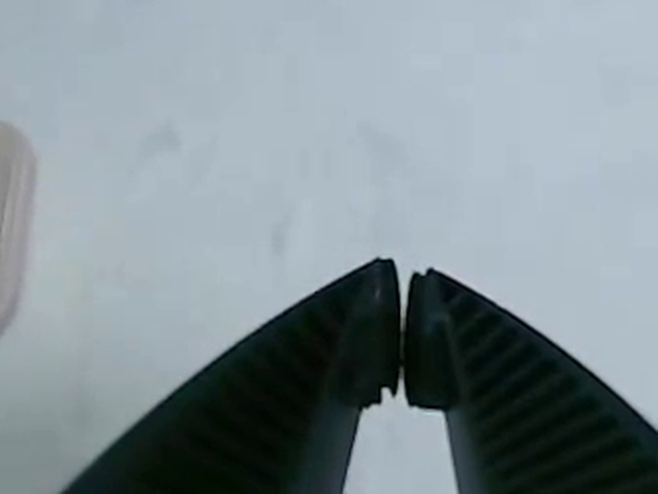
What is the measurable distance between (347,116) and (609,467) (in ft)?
0.64

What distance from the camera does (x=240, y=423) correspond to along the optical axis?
10.5 centimetres

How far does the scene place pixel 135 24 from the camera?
0.966 ft

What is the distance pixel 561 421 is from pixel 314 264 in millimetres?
160

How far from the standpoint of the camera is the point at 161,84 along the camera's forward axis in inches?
11.22

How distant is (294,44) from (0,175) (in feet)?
0.30

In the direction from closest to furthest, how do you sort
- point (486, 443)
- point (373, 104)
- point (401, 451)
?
point (486, 443) → point (401, 451) → point (373, 104)

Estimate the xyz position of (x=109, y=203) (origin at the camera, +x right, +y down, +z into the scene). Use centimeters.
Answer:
(-6.2, -1.3, 27.1)

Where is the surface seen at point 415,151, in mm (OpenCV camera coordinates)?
(26, -29, 267)

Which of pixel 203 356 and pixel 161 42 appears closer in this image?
pixel 203 356

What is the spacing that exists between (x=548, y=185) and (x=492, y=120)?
2.8 cm

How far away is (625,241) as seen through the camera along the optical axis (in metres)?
0.25

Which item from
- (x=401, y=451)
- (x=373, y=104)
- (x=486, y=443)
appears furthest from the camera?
(x=373, y=104)

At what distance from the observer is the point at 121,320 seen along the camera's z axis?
25.6 centimetres

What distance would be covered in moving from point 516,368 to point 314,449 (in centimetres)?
2.7

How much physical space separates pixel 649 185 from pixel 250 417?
186 millimetres

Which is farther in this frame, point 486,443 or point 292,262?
point 292,262

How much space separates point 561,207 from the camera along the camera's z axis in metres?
0.26

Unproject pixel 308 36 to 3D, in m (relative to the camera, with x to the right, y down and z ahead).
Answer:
(-0.007, -0.067, 0.287)

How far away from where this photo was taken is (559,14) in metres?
0.28

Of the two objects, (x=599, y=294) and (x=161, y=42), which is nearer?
(x=599, y=294)

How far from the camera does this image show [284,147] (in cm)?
27.2

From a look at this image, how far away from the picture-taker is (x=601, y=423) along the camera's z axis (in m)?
0.10
